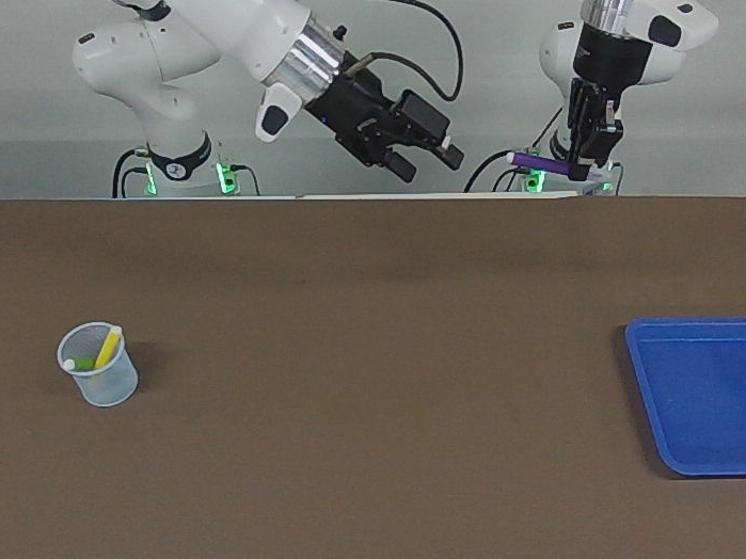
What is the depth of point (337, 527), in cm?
88.2
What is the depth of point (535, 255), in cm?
117.3
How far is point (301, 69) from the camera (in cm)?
63.4
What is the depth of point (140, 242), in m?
1.17
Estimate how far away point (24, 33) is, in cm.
159.4
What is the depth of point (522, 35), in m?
1.67
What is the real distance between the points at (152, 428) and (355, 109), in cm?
57.0
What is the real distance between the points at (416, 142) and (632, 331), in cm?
53.9
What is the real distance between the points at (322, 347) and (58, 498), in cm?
43.0
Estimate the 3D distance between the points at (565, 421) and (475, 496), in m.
0.18
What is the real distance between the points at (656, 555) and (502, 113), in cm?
134.4
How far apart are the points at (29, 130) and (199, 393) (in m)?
1.28
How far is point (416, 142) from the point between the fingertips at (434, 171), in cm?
7.3
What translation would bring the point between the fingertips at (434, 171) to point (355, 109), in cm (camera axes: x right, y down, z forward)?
-8.8, -4.1, -9.5
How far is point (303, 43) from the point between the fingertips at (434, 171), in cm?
21.3
